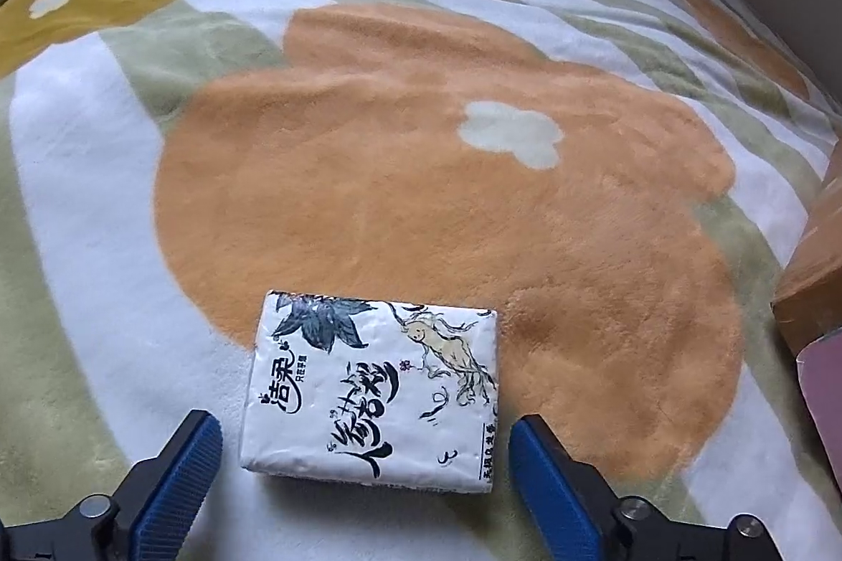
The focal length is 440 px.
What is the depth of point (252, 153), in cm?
16.1
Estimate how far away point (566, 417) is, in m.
0.124
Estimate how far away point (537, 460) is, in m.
0.096
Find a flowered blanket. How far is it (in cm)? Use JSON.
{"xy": [439, 187], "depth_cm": 15.6}
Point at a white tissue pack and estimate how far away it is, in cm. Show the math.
Position in the image: (371, 394)
Edge pixels: (248, 381), (497, 403)
Size in the image = sqrt((497 - 248)^2 + (403 - 381)^2) = 250 px
True size ≈ 6.1 cm
Depth = focal length * true size / size in the image = 440 * 6.1 / 250 = 10.7 cm
